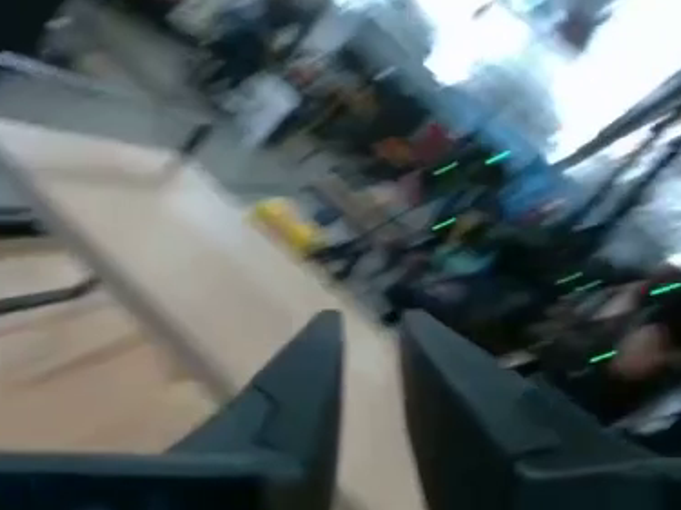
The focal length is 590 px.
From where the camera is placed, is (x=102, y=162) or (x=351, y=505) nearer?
(x=351, y=505)

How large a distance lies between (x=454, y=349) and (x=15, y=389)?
356 millimetres

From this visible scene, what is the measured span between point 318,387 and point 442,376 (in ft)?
0.058

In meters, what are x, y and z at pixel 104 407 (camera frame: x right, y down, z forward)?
(-0.162, 0.104, 0.401)

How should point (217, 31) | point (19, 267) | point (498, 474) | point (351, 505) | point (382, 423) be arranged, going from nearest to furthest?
point (498, 474) → point (351, 505) → point (382, 423) → point (19, 267) → point (217, 31)

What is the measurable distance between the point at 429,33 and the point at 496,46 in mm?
563

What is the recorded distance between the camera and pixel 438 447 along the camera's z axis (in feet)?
0.273

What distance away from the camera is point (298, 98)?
537.4cm

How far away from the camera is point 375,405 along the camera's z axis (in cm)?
31.4

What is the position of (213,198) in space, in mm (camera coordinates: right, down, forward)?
(-90, -40, 411)

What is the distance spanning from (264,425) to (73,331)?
1.400 feet

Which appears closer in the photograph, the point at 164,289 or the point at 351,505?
the point at 351,505

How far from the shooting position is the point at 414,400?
0.308 ft

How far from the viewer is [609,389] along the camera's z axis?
6.346ft

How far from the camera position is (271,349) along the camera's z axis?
0.287 meters

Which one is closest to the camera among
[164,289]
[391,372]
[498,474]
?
[498,474]

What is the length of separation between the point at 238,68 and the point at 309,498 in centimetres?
582.3

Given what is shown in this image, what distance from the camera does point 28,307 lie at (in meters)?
0.427

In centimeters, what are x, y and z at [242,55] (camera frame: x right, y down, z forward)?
(-93.0, -188.9, 548.4)

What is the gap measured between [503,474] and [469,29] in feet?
16.651

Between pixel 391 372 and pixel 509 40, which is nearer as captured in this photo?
pixel 391 372

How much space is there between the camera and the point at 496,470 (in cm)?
6.5

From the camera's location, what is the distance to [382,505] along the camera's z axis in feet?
0.790
